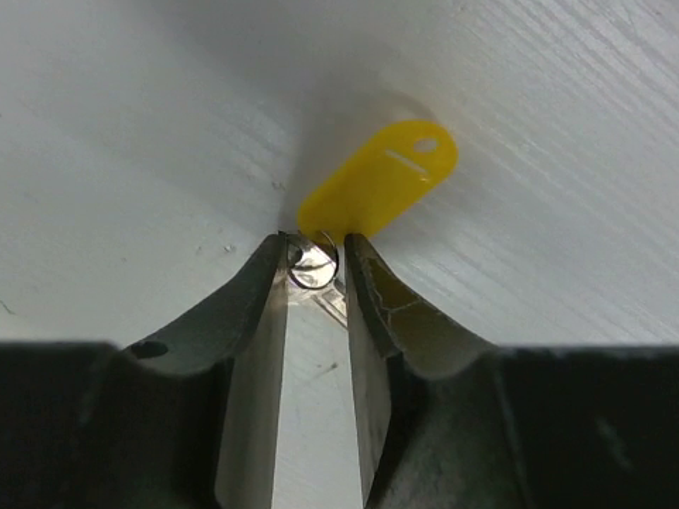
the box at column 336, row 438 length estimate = not visible
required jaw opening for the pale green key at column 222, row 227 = no pale green key visible
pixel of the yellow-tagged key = column 379, row 182
